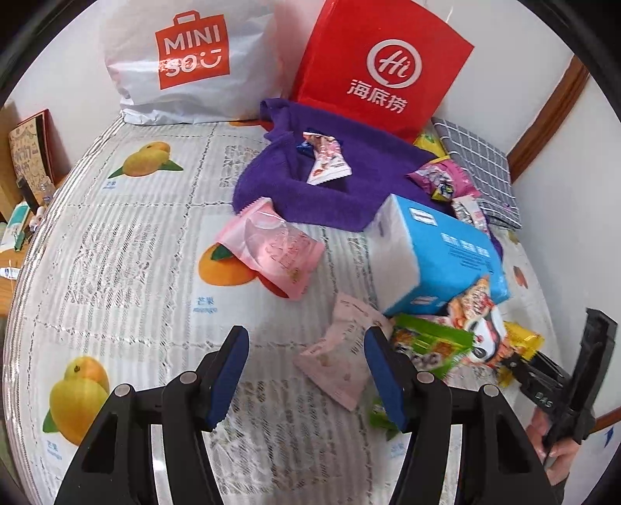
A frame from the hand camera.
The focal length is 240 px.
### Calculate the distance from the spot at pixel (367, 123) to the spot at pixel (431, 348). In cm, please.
34.0

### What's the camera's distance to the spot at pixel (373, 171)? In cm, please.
29.9

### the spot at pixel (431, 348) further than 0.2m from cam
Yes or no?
No

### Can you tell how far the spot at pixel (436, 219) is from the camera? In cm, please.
18.3

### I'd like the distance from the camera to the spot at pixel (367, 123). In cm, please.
32.1

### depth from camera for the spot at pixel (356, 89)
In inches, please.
10.6

